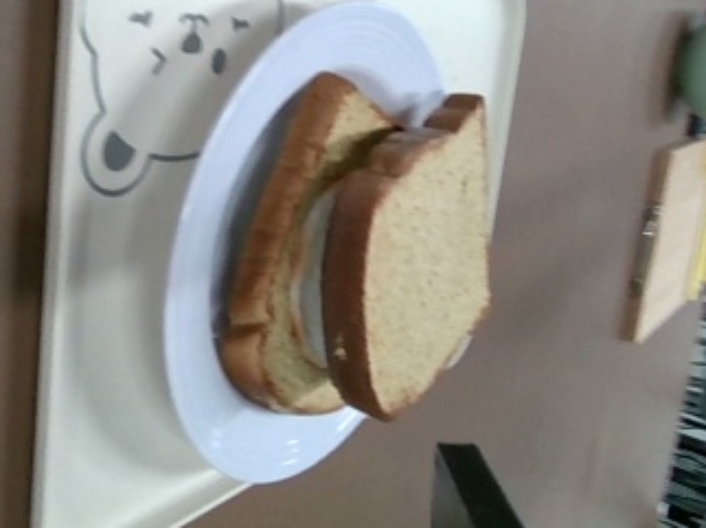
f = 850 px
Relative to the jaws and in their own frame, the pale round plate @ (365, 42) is 6.7 cm to the right, 9.7 cm up and 22.2 cm forward.
